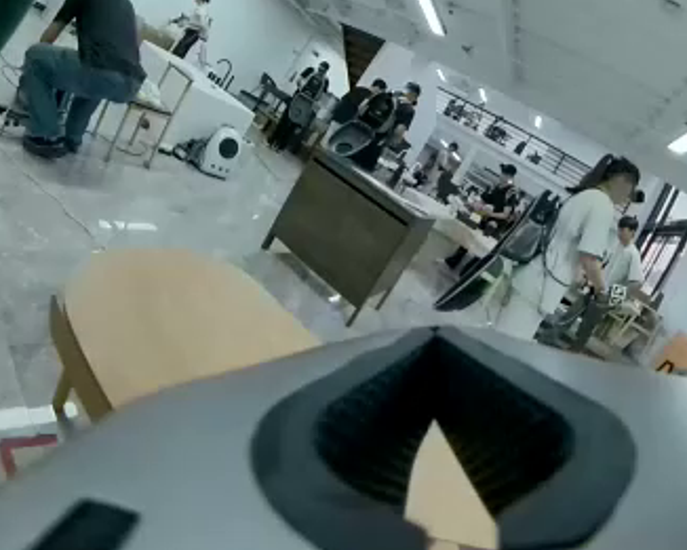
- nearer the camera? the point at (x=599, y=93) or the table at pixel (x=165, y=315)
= table at pixel (x=165, y=315)
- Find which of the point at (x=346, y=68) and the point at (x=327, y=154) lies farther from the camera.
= point at (x=346, y=68)
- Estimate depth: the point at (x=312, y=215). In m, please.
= 1.83
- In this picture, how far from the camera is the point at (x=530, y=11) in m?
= 1.77
